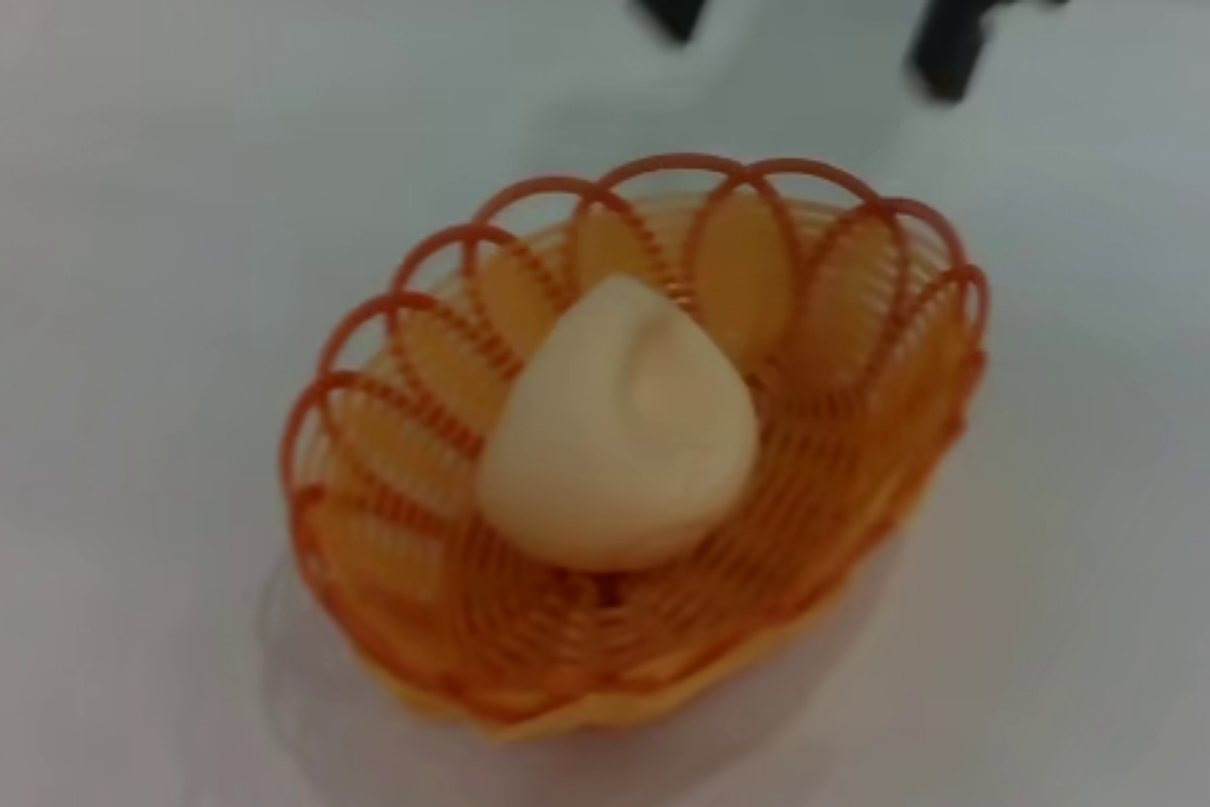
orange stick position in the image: not in this picture
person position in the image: person not found
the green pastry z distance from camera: no green pastry in this image
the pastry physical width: 6 cm
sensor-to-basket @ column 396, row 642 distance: 30 cm
